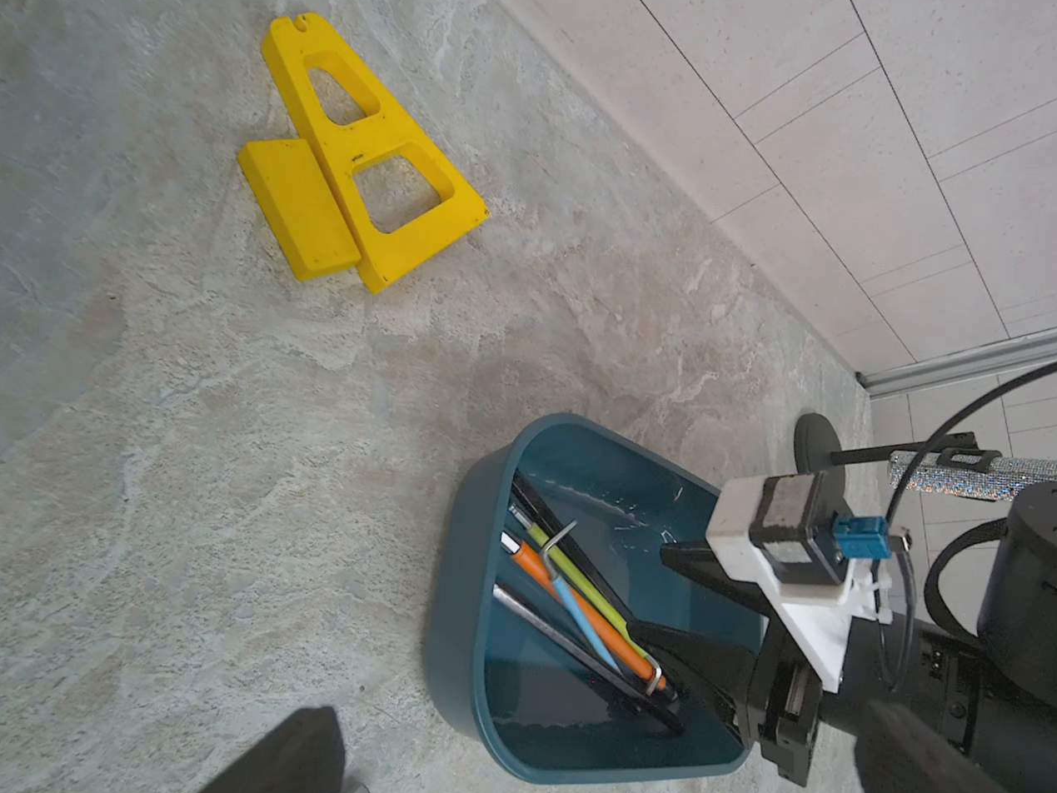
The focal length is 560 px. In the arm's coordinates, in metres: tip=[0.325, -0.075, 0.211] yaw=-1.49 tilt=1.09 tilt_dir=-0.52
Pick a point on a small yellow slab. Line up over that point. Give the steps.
Small yellow slab: at (296, 208)
Where the gripper would land: (237, 669)
Offset right in the image ≈ -0.019 m (measured parallel to the ground, though from here the point appears right of the landing spot)
Offset up in the image ≈ 0.188 m
Image right, in the arm's axes = (cos(yaw), sin(yaw)) = (cos(-1.49), sin(-1.49)) = (0.081, -0.997)
Image up, in the arm's axes = (-sin(yaw), cos(yaw)) = (0.997, 0.081)
Move = offset right · image right + offset up · image up = -0.019 · (0.081, -0.997) + 0.188 · (0.997, 0.081) = (0.186, 0.034) m
Target = tip + move = (0.325, -0.075) + (0.186, 0.034) = (0.511, -0.041) m
Distance to move = √(0.186² + 0.034²) = 0.189 m
Lined up before moving (within 0.02 m)? 0.189 ≥ 0.02, so no
